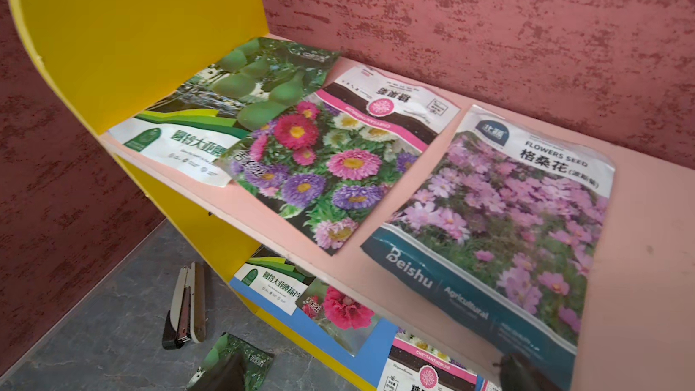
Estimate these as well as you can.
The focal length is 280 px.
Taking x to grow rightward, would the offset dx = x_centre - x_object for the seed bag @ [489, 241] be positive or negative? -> negative
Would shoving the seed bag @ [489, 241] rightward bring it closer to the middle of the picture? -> no
